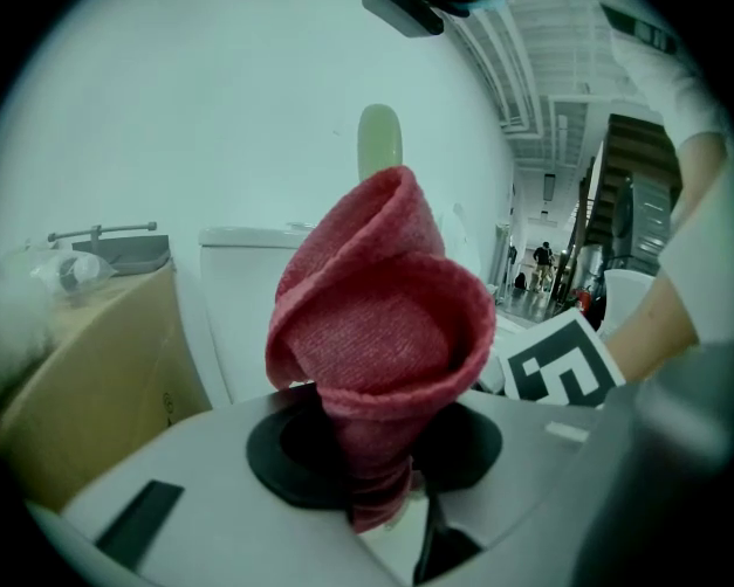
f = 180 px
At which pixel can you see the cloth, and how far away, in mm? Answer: (382, 326), 63 millimetres
